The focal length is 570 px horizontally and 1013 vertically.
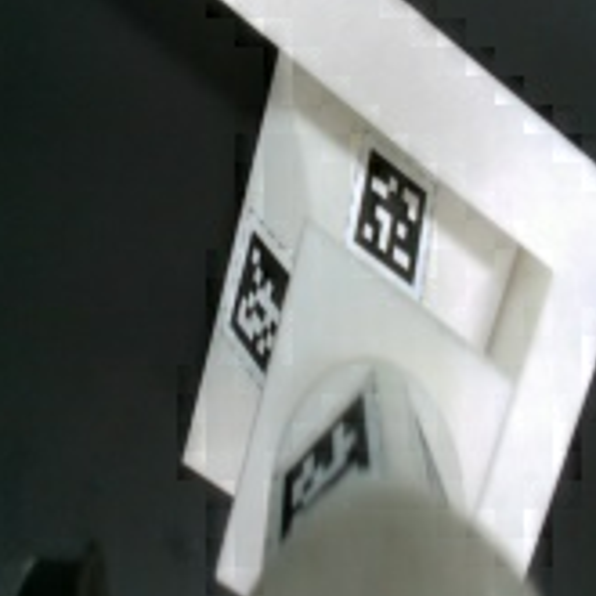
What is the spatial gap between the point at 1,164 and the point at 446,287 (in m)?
0.15

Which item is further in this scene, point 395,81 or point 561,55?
point 561,55

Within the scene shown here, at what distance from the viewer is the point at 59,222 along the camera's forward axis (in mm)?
194

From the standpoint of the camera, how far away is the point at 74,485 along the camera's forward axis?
20.8cm

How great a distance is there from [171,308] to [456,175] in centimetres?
9.9

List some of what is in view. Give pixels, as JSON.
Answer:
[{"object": "bulb", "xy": [370, 572]}]

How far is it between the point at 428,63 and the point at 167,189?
0.290 ft

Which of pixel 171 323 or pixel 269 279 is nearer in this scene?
pixel 269 279

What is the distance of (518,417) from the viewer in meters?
0.17

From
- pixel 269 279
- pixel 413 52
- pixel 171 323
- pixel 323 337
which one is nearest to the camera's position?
pixel 323 337

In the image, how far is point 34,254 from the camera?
0.642 feet

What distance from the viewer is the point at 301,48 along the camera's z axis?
0.505ft

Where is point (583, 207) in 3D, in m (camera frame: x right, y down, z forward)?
(0.082, -0.015, 0.162)

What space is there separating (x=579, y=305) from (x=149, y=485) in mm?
148

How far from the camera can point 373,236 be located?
6.76 inches

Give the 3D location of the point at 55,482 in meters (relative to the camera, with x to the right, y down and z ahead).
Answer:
(-0.086, 0.037, 0.208)

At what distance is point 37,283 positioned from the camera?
197 mm

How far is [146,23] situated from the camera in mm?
184
